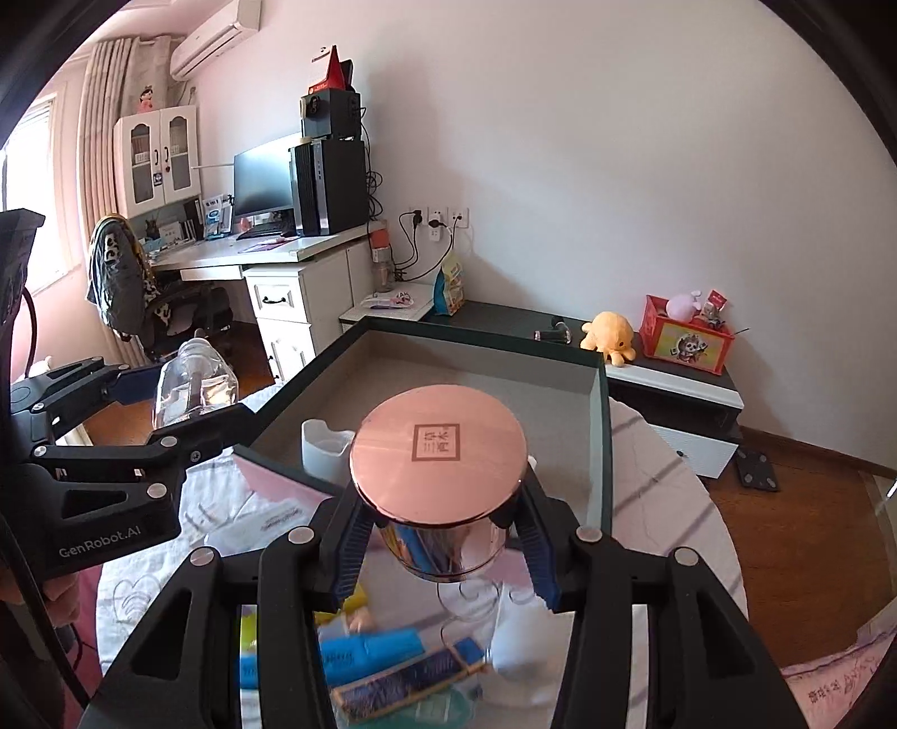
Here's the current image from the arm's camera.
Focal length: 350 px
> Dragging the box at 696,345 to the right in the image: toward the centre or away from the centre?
away from the centre
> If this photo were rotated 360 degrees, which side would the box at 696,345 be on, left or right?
right
